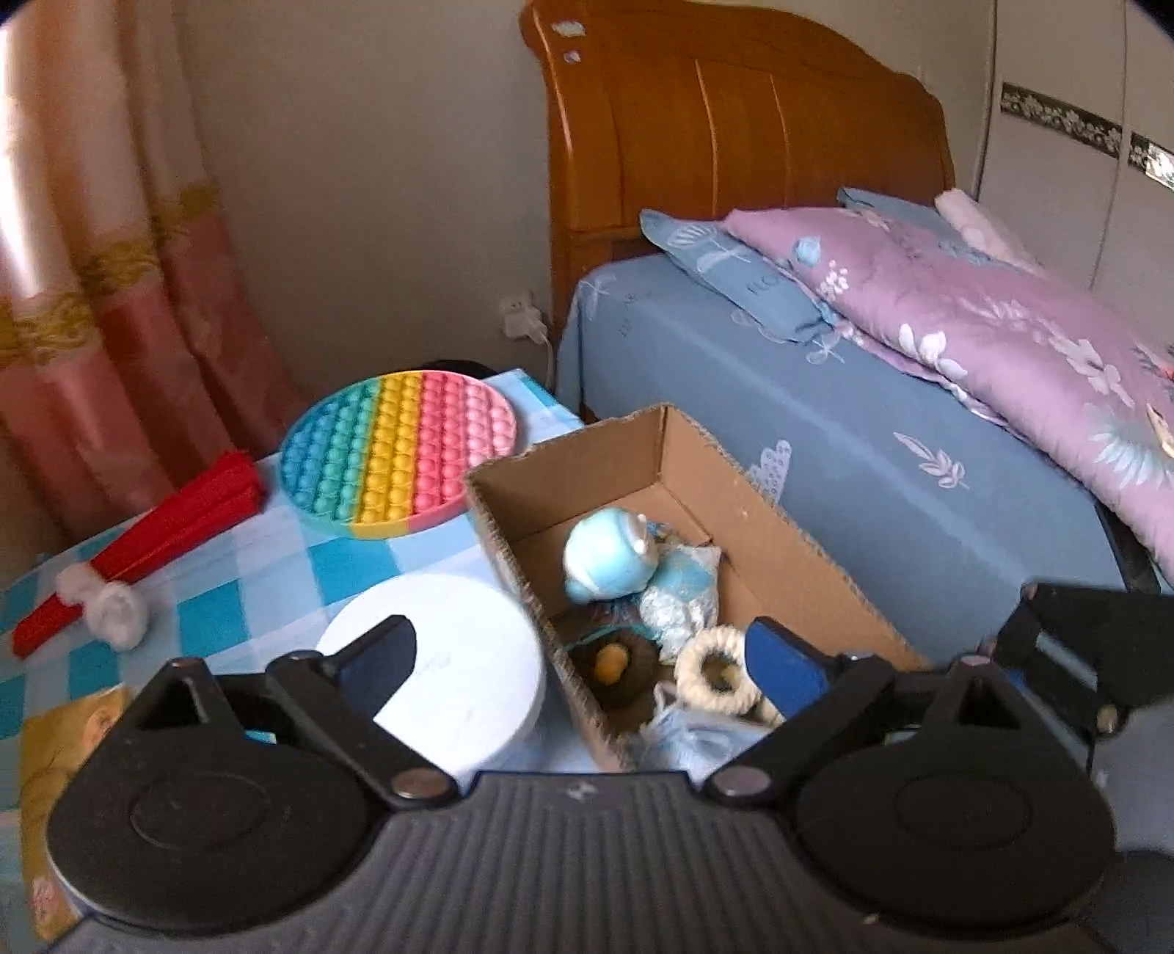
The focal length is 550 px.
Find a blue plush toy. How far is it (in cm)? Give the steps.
Pixel: (607, 558)
Opposite edges: (561, 560), (657, 545)
Apparent span = sqrt((657 - 561)^2 + (560 - 545)^2) = 97 px
True span ≈ 5.0 cm
Distance from the camera = focal length * true span / apparent span = 550 * 5.0 / 97 = 28.4 cm
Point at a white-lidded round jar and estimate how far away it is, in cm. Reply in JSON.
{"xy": [470, 683], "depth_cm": 20.2}
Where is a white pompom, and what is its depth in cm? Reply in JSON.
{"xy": [117, 616], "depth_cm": 25.7}
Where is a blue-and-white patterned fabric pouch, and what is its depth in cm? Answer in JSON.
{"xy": [679, 599], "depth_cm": 28.1}
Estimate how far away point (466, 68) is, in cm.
80.3
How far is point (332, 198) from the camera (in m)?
0.843
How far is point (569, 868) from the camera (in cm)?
4.4
